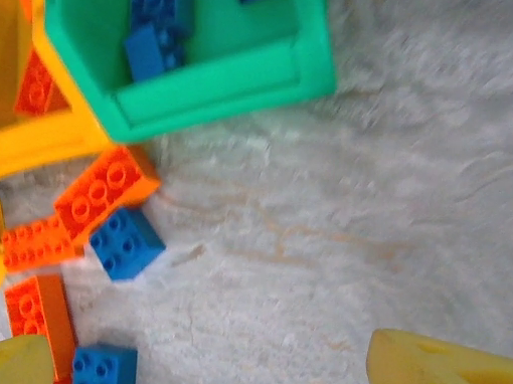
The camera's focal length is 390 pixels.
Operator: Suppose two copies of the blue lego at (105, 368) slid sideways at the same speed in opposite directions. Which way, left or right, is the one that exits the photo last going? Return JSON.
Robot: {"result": "right"}
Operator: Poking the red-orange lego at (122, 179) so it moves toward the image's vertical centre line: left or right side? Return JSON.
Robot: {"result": "left"}
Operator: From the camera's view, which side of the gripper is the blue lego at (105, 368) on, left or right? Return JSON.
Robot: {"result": "left"}
